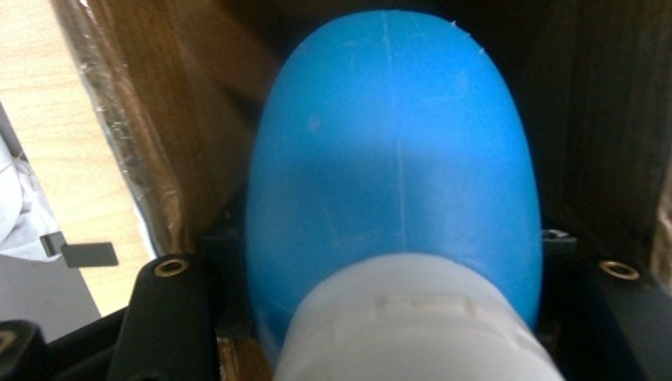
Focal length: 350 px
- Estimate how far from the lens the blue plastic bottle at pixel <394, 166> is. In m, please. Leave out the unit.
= 0.064
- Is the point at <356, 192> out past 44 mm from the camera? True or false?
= True.
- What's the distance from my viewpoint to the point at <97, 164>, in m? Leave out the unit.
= 0.261
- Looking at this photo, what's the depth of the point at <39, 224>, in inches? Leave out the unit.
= 39.9
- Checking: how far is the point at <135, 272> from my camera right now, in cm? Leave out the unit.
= 29.5
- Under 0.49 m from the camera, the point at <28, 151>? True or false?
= True.
